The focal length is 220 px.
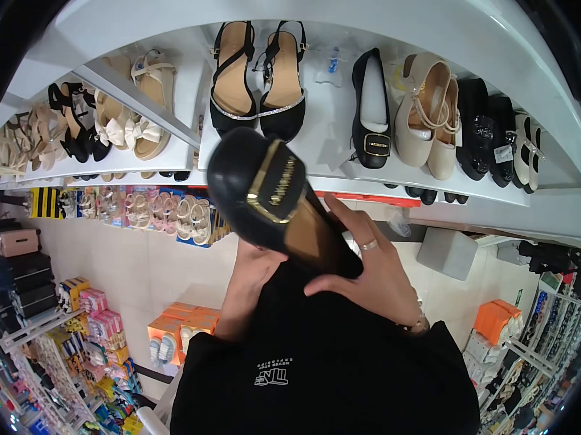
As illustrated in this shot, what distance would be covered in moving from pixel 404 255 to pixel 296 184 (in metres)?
1.542

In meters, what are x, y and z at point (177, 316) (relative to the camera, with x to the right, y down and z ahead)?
(-0.777, 0.696, 1.300)

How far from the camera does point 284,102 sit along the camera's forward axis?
0.380 meters

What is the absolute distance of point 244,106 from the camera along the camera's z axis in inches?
14.39

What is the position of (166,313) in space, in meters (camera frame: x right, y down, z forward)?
(-0.874, 0.691, 1.305)

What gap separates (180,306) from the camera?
4.711ft

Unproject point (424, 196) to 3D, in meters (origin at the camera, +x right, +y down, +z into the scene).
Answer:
(0.530, -0.080, 0.772)

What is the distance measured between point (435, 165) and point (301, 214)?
0.343 meters

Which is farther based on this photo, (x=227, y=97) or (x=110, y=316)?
(x=110, y=316)

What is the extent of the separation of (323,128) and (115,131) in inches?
16.98

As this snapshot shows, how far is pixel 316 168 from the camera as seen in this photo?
0.409m

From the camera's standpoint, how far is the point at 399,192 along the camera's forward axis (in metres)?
0.789

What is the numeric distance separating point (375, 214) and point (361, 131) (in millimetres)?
1168

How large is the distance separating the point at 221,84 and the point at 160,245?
152.4 centimetres

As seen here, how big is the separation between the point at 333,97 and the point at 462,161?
0.338 m

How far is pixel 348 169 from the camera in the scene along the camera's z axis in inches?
16.12

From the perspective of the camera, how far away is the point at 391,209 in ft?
4.672

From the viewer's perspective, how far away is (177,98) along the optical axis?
0.399 meters

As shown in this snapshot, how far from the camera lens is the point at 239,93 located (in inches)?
13.61
